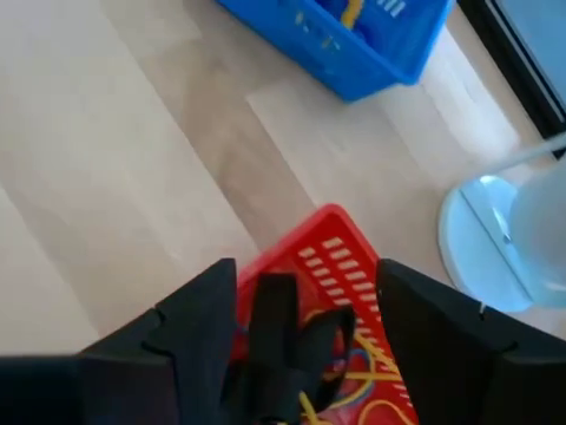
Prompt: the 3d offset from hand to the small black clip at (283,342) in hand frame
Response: 0.7cm left; 6.7cm down; 5.3cm forward

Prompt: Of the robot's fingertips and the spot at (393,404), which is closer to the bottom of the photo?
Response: the spot at (393,404)

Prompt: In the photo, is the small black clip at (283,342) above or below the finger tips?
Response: below

